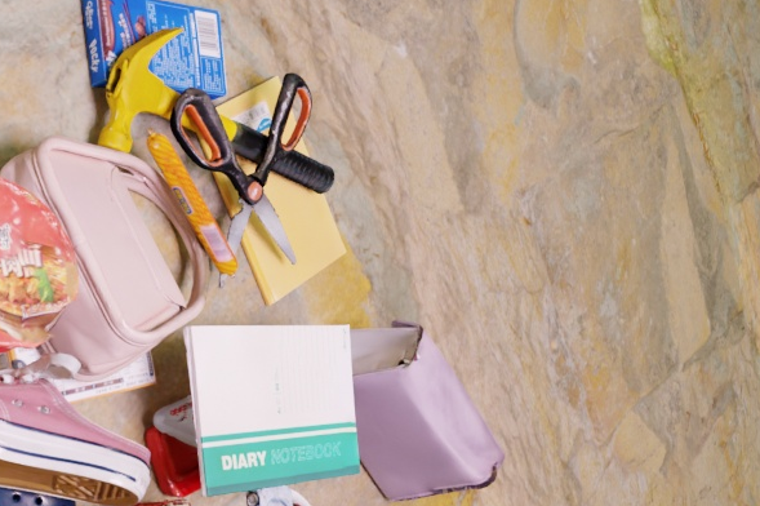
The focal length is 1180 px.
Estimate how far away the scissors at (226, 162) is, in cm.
115.4
